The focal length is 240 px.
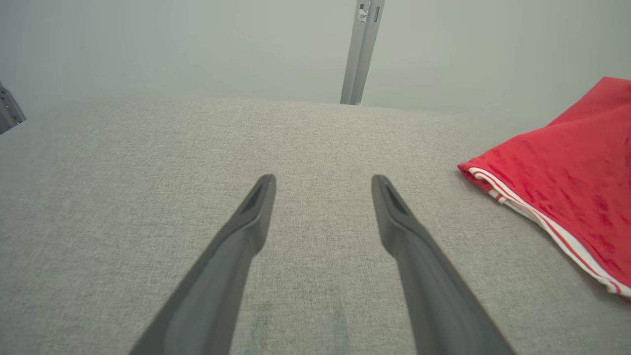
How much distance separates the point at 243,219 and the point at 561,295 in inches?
10.00

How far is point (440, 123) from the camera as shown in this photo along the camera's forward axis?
1.259 feet

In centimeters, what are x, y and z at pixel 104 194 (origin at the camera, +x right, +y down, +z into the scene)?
(-17.9, 1.9, 20.1)

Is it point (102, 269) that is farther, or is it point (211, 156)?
point (211, 156)

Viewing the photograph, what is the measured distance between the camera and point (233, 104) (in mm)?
352

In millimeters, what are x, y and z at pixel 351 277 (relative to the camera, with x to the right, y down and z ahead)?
(26, 75, 173)

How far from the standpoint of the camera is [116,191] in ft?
0.672

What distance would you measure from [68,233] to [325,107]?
1.043ft

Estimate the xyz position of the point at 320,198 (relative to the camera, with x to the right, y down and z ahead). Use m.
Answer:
(0.005, 0.025, 0.224)

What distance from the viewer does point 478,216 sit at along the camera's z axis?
0.750ft

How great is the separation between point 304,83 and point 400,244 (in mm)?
667

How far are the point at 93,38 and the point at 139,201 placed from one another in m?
0.582

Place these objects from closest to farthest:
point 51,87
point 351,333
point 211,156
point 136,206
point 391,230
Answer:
point 391,230 < point 351,333 < point 136,206 < point 211,156 < point 51,87

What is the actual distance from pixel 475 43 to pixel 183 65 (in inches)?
30.80

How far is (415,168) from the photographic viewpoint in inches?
10.80

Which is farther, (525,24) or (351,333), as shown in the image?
(525,24)

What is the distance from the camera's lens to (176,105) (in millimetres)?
330

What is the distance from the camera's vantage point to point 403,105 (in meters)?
0.766

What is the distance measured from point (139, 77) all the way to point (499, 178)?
77.1 centimetres

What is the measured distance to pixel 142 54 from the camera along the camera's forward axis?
56.4 cm

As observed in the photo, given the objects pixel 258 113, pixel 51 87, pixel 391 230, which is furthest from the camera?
pixel 51 87

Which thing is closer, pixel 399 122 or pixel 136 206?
pixel 136 206

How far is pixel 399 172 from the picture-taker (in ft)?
0.870
